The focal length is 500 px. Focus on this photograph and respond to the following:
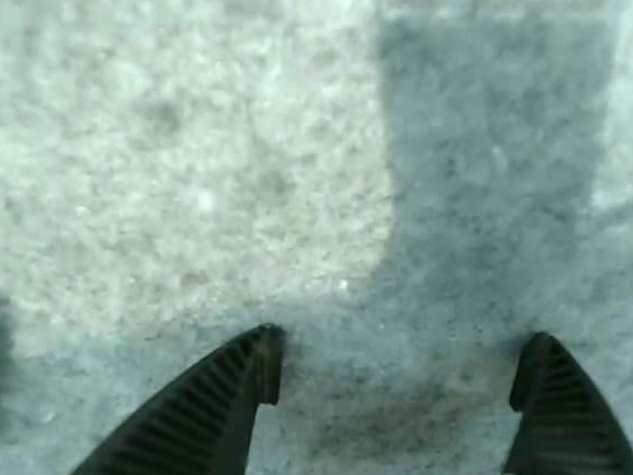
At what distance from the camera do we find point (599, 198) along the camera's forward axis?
3.84 inches

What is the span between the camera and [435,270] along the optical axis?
0.11 metres

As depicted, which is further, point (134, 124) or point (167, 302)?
point (167, 302)

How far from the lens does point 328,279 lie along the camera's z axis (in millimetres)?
107

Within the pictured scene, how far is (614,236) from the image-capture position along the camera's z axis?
10.2 centimetres

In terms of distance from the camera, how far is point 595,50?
0.268ft

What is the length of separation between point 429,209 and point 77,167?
0.07 metres

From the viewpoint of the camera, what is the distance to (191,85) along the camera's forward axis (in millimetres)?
83

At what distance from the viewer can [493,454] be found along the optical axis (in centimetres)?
14.2

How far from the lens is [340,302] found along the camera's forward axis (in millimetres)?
110

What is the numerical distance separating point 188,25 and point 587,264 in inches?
3.55

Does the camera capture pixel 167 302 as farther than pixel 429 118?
Yes

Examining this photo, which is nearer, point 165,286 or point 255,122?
point 255,122

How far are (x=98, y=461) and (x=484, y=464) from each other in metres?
0.11

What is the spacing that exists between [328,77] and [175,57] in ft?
0.08

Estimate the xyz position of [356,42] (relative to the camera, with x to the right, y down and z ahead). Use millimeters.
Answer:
(6, -31, 80)

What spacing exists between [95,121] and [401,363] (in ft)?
0.28

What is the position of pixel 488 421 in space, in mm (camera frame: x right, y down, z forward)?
(46, 49, 133)

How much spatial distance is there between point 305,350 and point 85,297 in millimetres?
50

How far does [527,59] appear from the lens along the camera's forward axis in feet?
0.27

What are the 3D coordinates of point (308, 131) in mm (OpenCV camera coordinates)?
(-1, -18, 87)
